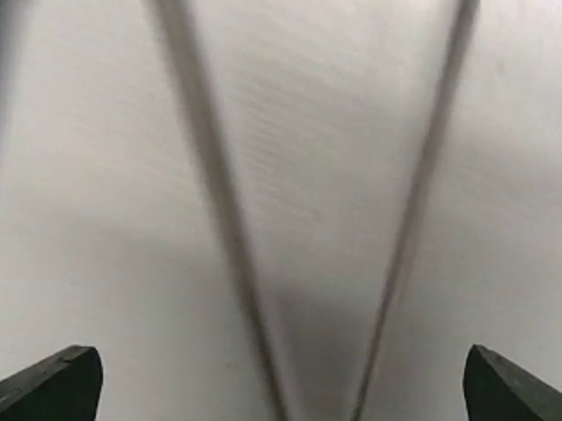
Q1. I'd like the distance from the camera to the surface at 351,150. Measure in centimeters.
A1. 22.0

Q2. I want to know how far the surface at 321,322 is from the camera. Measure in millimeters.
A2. 238

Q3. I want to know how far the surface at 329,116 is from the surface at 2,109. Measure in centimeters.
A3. 10.7

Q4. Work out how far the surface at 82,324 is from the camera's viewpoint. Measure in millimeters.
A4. 254

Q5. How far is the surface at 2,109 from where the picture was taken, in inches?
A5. 9.3

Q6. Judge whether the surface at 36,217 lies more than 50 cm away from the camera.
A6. nope

